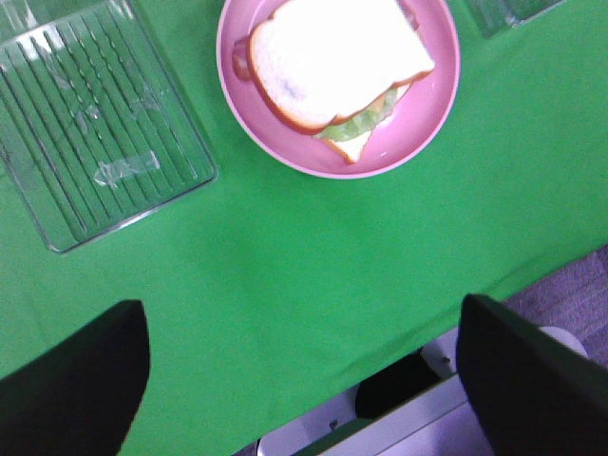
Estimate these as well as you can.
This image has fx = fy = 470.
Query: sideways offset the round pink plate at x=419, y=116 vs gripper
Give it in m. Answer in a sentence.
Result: Measured left/right from the fingertips, the round pink plate at x=419, y=116 sits 0.112 m to the right.
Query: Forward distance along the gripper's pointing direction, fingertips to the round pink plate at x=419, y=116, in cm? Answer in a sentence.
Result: The forward offset of the round pink plate at x=419, y=116 from the gripper's fingertips along the gripper's pointing direction is 32.8 cm.
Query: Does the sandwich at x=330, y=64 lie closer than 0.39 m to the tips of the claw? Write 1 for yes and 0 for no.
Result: 1
